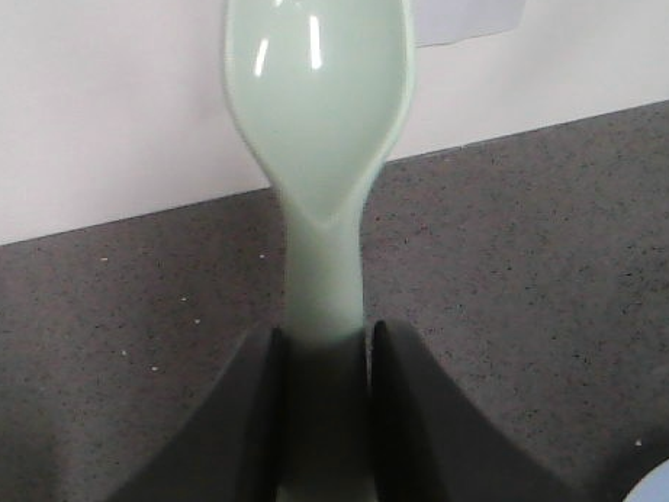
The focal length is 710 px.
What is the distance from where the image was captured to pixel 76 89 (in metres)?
0.452

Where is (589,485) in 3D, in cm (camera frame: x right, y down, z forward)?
(14.9, 13.6, 43.4)

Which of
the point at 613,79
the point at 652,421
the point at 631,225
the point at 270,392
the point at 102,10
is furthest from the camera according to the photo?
the point at 613,79

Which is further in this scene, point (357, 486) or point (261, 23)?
point (261, 23)

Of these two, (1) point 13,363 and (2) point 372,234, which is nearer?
(1) point 13,363

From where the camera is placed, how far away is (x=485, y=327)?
49.8 centimetres

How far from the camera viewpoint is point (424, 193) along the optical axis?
57.2cm

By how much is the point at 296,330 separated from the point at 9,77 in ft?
1.279

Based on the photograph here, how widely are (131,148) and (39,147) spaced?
6.0 cm

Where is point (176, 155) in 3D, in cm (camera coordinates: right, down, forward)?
(-11.6, -7.0, 52.3)

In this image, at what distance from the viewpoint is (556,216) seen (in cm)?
55.6

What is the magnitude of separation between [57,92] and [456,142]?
0.319 m

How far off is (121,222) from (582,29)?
38.6cm

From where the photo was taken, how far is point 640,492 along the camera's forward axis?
0.401 m

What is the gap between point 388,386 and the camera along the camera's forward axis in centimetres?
9.9

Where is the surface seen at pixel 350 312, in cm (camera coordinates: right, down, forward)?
(0.3, 1.0, 11.6)

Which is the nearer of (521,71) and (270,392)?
(270,392)

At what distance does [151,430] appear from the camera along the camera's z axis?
45.6cm

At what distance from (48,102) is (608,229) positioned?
411 millimetres

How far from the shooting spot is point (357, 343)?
4.54 inches

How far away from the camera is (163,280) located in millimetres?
523

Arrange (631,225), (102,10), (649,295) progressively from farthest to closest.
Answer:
(631,225) > (649,295) > (102,10)

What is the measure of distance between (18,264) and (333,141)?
0.469 metres
